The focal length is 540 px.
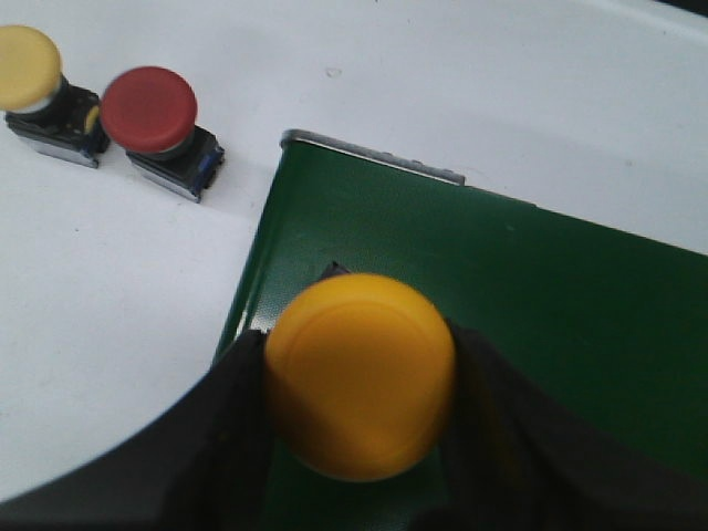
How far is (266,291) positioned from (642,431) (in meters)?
0.158

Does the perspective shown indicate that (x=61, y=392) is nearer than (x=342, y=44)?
Yes

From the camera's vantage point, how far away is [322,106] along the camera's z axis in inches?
12.14

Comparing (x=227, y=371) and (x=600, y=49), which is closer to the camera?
(x=227, y=371)

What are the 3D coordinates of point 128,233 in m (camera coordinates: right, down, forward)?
(-0.117, -0.004, 0.282)

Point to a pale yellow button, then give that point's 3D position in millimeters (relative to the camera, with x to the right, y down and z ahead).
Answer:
(28,65), at (-131, -70, 219)

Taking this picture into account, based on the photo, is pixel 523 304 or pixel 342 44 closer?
pixel 523 304

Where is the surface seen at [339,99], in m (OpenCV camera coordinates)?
(-0.009, -0.081, 0.311)

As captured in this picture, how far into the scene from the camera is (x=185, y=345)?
272 mm

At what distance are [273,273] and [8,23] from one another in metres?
0.223

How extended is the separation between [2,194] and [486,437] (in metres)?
0.282

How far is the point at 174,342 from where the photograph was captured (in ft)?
0.893

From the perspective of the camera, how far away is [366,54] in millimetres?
319

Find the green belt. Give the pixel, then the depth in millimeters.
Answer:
[530, 289], 224 millimeters

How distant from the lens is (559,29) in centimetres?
33.5

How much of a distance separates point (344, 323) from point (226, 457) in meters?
0.037

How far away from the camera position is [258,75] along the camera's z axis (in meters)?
0.309

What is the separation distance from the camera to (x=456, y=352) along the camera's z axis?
0.381 ft

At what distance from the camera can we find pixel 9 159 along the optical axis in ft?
0.934

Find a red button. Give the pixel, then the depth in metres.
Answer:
(148, 107), 0.220 metres
